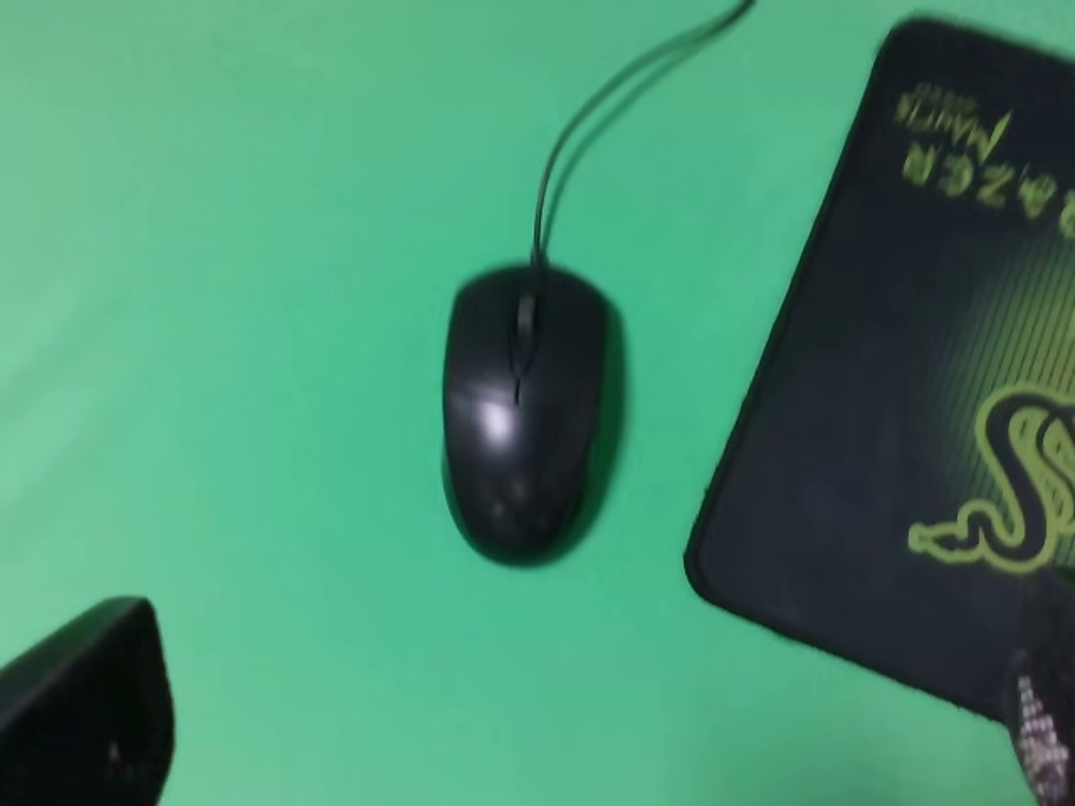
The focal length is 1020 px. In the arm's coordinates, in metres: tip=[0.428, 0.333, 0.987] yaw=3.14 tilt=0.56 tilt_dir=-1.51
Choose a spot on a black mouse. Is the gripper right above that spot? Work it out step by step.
Black mouse: at (528, 334)
Where the gripper would land: (582, 595)
Error right in the picture ≈ -0.017 m
Error up in the picture ≈ 0.091 m
Picture right, in the arm's axes = (cos(yaw), sin(yaw)) = (cos(3.14), sin(3.14)) = (-1.000, 0.002)
Picture up, in the arm's axes = (-sin(yaw), cos(yaw)) = (-0.002, -1.000)
Move = error right × picture right + error up × picture up = -0.017 × (-1.000, 0.002) + 0.091 × (-0.002, -1.000) = (0.017, -0.091) m
Goal = tip + move = (0.428, 0.333) + (0.017, -0.091) = (0.445, 0.242) m
Length of the move = √(0.017² + (-0.091)²) = 0.093 m
Lined up (within 0.02 m)? 0.093 ≥ 0.02, so no
